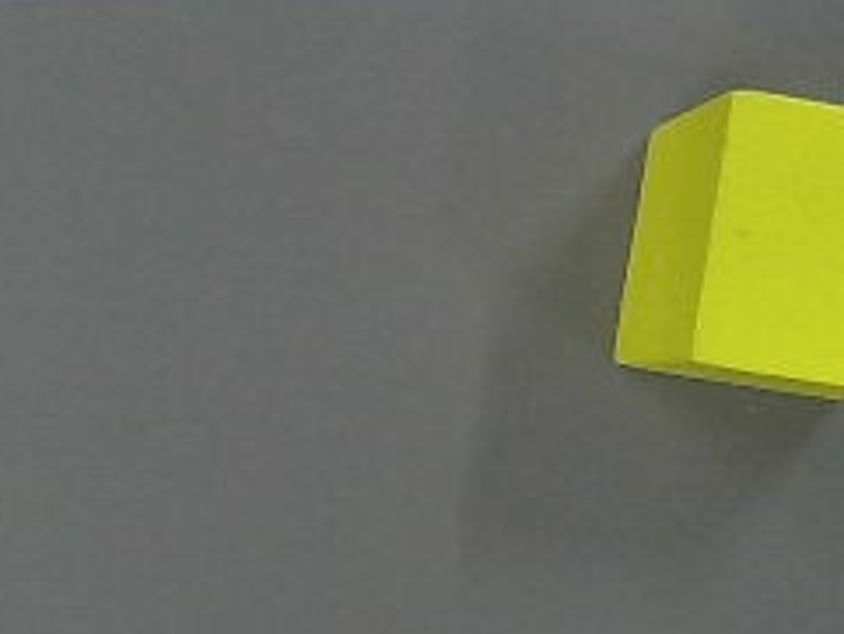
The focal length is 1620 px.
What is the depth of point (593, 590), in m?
0.34
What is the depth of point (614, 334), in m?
0.34
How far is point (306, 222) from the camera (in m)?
0.33
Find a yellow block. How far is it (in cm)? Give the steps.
Position in the image: (810, 232)
Opposite edges: (783, 391), (827, 107)
Apparent size = sqrt((827 - 783)^2 + (391 - 107)^2) = 287 px
True size: about 5.1 cm
Distance from the camera = focal length * true size / apparent size = 1620 * 5.1 / 287 = 28.8 cm
